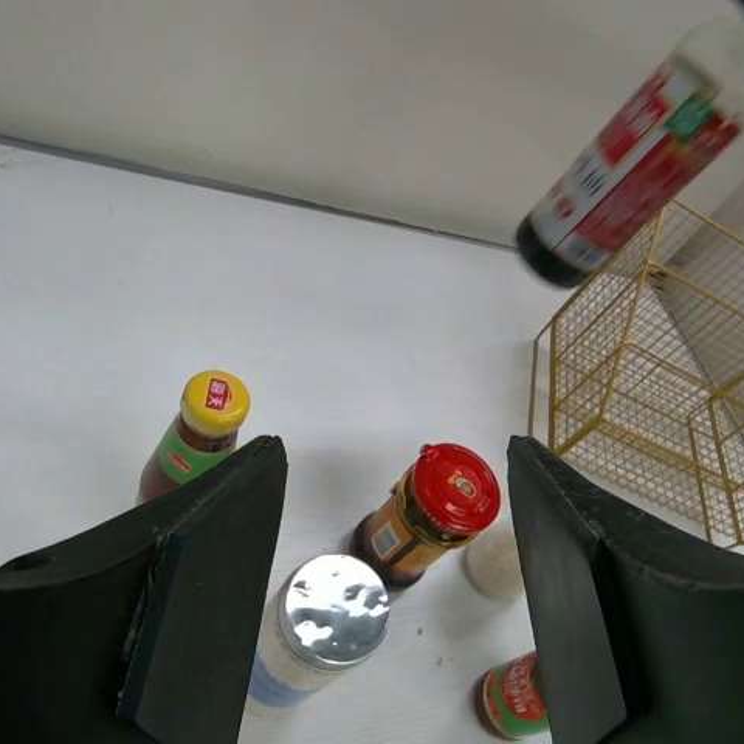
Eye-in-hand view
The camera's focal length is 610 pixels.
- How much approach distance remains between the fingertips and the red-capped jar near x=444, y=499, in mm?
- about 106 millimetres
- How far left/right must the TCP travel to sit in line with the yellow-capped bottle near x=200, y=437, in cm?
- 10.3 centimetres left
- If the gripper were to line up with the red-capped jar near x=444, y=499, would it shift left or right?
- right
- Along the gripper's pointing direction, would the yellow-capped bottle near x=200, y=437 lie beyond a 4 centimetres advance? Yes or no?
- yes
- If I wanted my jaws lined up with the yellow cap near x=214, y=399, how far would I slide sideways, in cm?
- 9.5 centimetres left
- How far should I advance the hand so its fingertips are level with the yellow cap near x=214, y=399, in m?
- about 0.099 metres
